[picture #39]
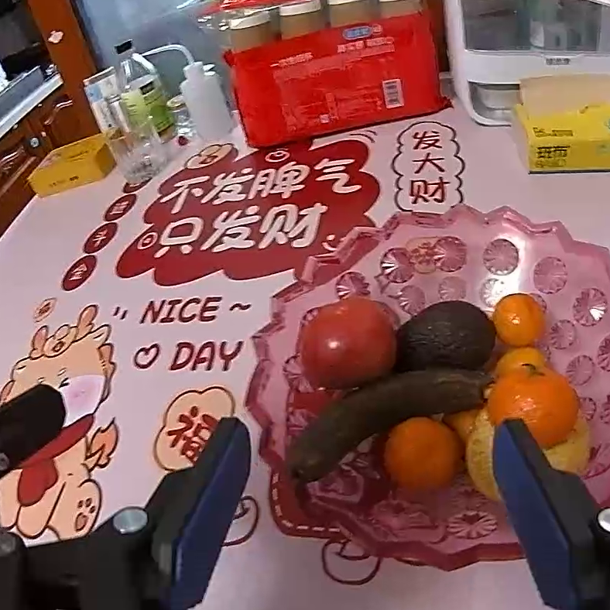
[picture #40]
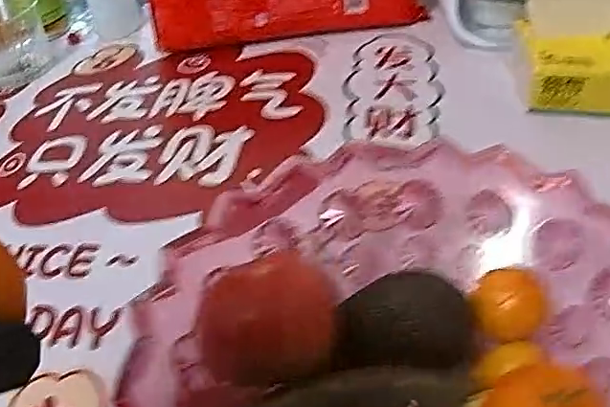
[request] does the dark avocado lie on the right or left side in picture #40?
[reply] right
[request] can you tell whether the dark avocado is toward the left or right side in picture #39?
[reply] right
